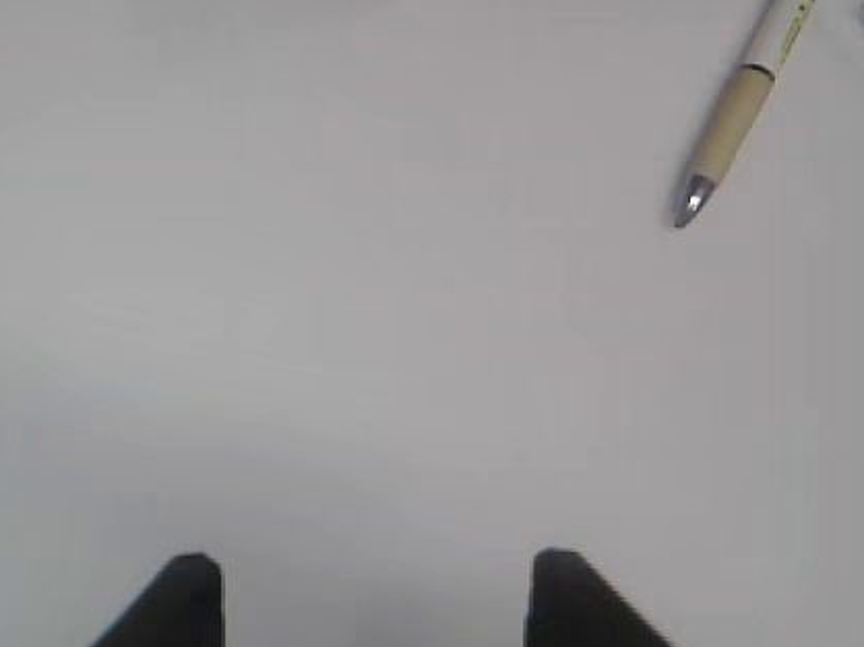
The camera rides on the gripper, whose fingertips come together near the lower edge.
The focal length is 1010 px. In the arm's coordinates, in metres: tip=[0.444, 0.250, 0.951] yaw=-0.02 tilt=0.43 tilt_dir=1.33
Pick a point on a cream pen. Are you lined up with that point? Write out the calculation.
Cream pen: pixel (763, 50)
Where the gripper would land: (302, 495)
Error right in the picture ≈ 0.143 m
Error up in the picture ≈ 0.141 m
Picture right, in the arm's axes = (cos(yaw), sin(yaw)) = (cos(-0.02), sin(-0.02)) = (1.000, -0.020)
Picture up, in the arm's axes = (-sin(yaw), cos(yaw)) = (0.020, 1.000)
Move = error right × picture right + error up × picture up = 0.143 × (1.000, -0.020) + 0.141 × (0.020, 1.000) = (0.146, 0.138) m
Target = tip + move = (0.444, 0.250) + (0.146, 0.138) = (0.590, 0.388) m
Distance to move = √(0.146² + 0.138²) = 0.201 m
Lined up (within 0.02 m)? 0.201 ≥ 0.02, so no
